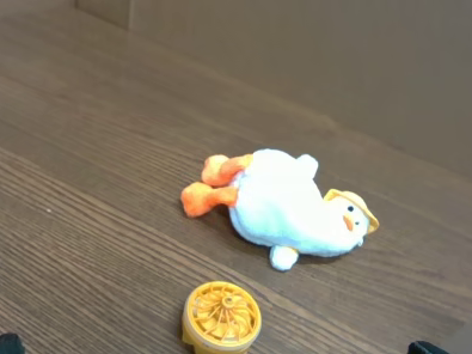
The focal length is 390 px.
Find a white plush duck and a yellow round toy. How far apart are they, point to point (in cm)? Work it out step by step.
White plush duck: pixel (293, 221), depth ≈ 30.9 cm
Yellow round toy: pixel (221, 311), depth ≈ 25.1 cm
Gap in the image plane ≈ 8.1 cm
Depth gap = 30.9 - 25.1 = 5.8 cm
Straight-line distance = √(gap in the image plane² + depth gap²) = √(8.1² + 5.8²) = 10.0 cm
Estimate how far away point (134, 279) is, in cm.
28.5
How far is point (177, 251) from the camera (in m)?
0.315
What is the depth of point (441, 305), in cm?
34.6
